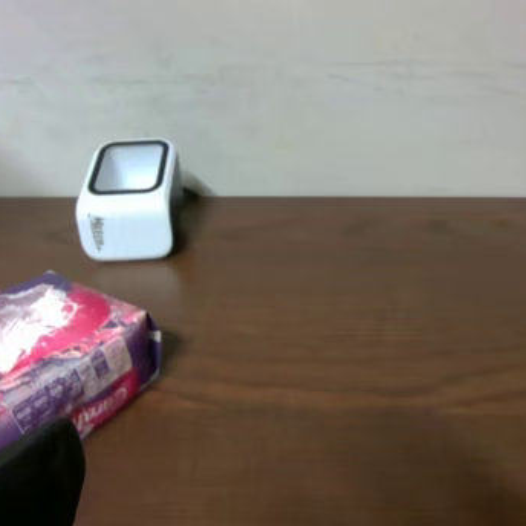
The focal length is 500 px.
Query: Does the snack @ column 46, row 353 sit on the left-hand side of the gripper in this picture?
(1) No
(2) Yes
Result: 2
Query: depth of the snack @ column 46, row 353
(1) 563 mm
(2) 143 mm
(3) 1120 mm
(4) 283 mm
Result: 4
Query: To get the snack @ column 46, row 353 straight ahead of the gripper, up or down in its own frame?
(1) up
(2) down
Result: 2
